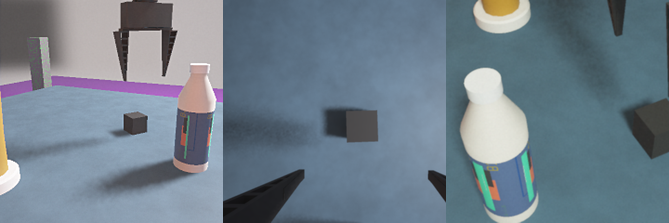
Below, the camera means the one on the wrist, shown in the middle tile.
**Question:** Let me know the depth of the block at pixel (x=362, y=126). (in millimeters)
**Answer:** Approx. 225 mm

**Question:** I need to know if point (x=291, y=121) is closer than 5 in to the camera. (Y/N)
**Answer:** N

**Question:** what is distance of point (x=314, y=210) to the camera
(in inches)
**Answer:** Approx. 10.9 in

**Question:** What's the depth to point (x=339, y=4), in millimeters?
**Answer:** Approx. 282 mm

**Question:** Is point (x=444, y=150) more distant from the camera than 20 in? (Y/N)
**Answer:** N

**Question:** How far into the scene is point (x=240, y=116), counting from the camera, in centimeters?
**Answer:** Approx. 30.2 cm

